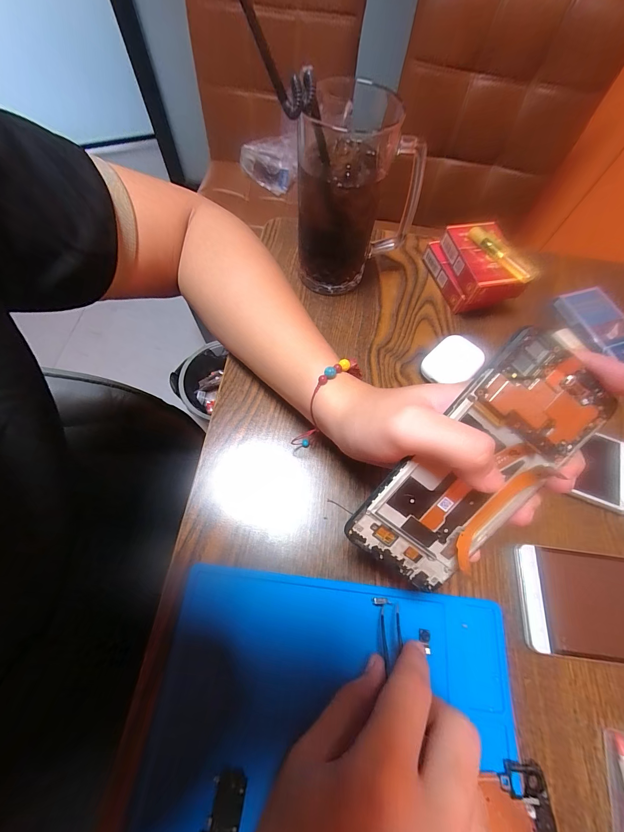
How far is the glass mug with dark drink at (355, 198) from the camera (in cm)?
28.9
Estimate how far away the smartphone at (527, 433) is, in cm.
17.2
